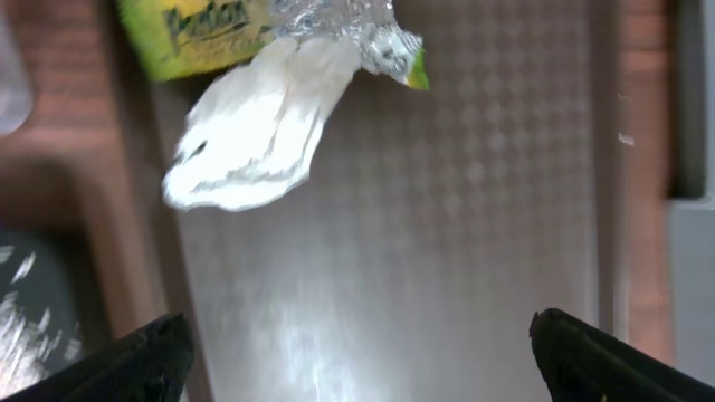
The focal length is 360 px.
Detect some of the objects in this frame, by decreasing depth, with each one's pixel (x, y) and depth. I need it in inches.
1. yellow snack wrapper: [172, 39], 6.9 in
2. clear plastic cup: [16, 95], 6.8 in
3. white crumpled tissue: [253, 136], 6.3 in

